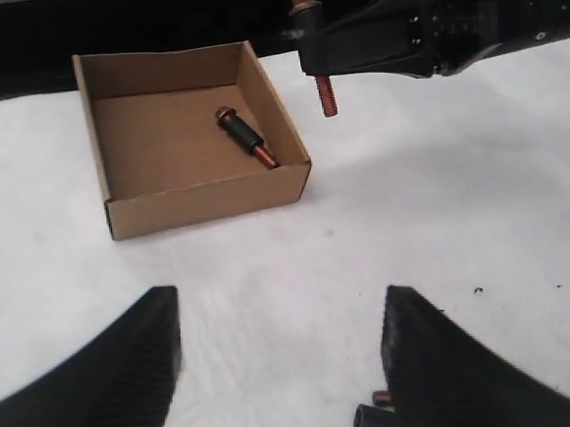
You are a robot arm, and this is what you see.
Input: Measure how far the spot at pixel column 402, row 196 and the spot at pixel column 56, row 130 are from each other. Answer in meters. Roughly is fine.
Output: ~0.30 meters
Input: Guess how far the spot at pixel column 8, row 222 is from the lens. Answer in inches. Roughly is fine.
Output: 14 inches or so.
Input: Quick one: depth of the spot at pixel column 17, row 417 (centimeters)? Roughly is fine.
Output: It's 7 centimeters away.
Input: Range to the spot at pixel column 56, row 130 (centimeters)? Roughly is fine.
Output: 40 centimeters from the camera.
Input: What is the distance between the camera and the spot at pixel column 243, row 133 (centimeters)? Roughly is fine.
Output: Maybe 42 centimeters.
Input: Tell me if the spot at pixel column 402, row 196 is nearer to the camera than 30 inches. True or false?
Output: True.
